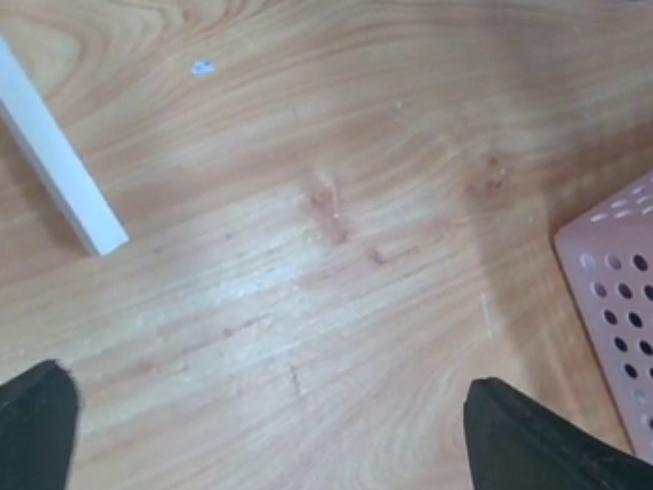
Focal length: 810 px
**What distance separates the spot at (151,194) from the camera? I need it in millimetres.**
317 millimetres from the camera.

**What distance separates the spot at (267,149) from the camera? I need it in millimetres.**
341 millimetres from the camera.

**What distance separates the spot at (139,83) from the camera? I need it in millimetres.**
317 millimetres from the camera.

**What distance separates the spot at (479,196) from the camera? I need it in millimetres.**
390 millimetres from the camera.

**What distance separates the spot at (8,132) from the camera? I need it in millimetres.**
293 millimetres from the camera.

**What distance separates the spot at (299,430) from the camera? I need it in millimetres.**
344 millimetres from the camera.

